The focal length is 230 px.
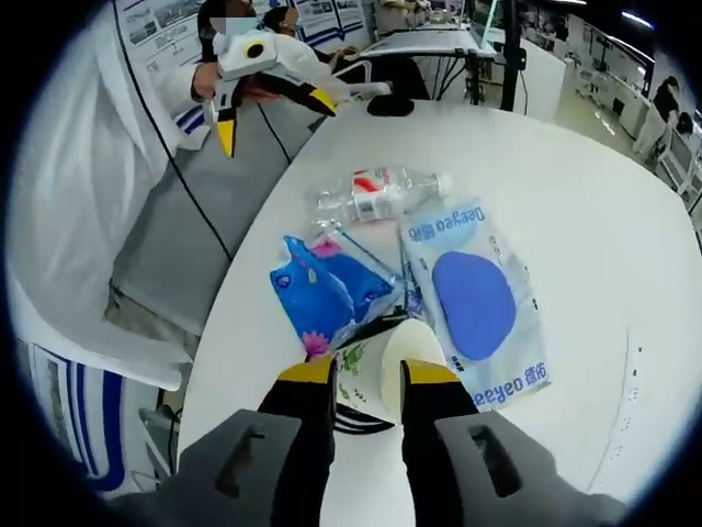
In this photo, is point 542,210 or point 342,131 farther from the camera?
point 342,131

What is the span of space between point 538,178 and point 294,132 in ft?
1.480

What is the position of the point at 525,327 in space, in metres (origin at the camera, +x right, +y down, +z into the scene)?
(0.152, 0.068, 0.172)

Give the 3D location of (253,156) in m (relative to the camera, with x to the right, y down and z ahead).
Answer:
(-0.189, -0.170, 0.341)

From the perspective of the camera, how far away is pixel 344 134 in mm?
405

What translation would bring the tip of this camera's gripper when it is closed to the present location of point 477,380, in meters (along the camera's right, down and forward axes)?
(0.086, 0.051, 0.033)

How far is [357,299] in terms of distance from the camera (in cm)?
21.4

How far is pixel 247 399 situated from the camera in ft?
0.677

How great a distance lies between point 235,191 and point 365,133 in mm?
254

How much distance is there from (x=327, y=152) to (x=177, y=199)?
0.266 metres

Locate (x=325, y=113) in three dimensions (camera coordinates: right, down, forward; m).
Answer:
(-0.052, -0.191, 0.268)

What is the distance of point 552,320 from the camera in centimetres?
18.0

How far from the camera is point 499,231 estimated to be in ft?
0.740

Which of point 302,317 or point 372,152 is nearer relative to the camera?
point 302,317

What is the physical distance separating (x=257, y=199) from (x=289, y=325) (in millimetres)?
230

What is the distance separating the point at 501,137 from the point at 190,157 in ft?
1.687

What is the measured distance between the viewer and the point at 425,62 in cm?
110.1

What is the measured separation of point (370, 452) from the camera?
0.161m

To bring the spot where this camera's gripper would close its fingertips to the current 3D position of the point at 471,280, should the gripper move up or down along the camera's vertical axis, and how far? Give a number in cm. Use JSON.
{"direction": "up", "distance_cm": 3.1}

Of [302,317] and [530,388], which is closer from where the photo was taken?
[530,388]

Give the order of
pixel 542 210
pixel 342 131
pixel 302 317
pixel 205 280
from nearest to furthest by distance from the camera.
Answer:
pixel 302 317
pixel 542 210
pixel 205 280
pixel 342 131

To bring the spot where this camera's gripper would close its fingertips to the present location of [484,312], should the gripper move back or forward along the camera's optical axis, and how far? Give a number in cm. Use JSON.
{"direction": "forward", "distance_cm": 6.3}

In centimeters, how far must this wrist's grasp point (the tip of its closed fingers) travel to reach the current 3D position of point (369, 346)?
1.8

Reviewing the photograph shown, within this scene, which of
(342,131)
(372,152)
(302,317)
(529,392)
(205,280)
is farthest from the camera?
(342,131)

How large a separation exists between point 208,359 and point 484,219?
0.387 metres

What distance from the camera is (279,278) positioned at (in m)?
0.254

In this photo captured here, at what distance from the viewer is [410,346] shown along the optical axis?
0.443ft
